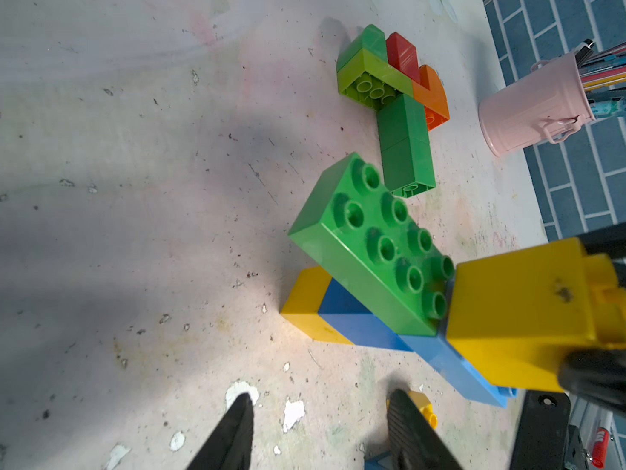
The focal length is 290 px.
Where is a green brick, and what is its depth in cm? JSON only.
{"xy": [354, 229], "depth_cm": 8.8}
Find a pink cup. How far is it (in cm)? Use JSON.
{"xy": [542, 108], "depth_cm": 38.5}
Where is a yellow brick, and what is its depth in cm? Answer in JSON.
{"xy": [301, 309], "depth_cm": 16.4}
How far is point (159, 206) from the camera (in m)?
0.147
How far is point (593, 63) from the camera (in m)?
0.373
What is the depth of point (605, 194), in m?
0.528
